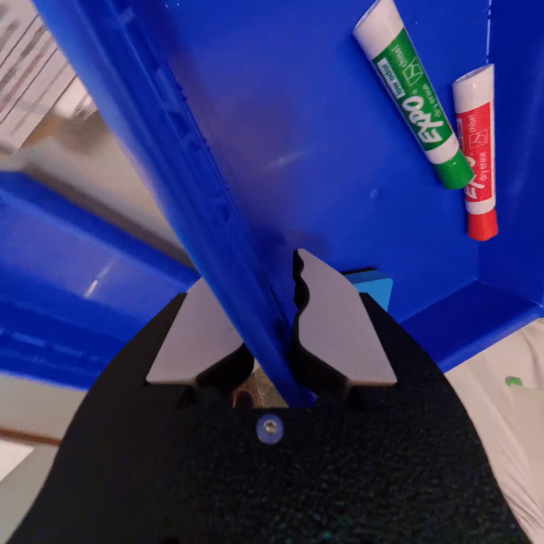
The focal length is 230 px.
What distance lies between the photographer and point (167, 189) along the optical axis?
0.166 feet

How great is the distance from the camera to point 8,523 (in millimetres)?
528

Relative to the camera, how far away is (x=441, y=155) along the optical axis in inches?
5.65

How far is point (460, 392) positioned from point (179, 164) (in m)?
0.659

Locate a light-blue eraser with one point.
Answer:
(374,288)

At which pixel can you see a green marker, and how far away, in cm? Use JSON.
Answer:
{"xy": [412, 97], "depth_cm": 12.3}

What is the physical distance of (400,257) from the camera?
0.188m

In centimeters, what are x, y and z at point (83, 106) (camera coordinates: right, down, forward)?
(-15.9, -14.0, 19.2)

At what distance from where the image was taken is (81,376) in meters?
0.328

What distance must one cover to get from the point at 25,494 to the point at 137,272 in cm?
60.4

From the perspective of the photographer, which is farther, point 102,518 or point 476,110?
point 476,110

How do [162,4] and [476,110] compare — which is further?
[476,110]

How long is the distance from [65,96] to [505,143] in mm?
334

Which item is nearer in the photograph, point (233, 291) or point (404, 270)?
point (233, 291)

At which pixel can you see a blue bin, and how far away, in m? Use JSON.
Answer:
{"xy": [188, 165], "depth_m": 0.060}

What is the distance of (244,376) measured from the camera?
75 mm

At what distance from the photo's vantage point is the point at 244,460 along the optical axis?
0.044 meters

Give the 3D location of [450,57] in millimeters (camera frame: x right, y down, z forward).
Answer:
(106, -127, 135)

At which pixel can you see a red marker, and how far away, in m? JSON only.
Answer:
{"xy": [478, 153], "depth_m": 0.147}

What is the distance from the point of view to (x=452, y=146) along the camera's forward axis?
0.139 metres

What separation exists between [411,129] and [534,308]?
18.1 cm
